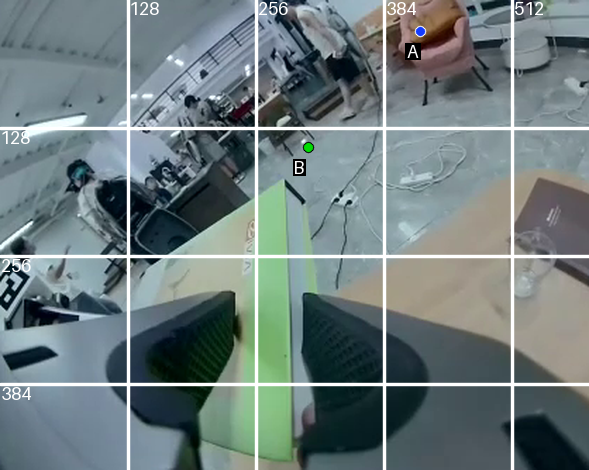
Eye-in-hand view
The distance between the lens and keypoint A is 124 cm.
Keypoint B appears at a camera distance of 278 cm.
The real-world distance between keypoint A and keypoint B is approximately 190 cm.
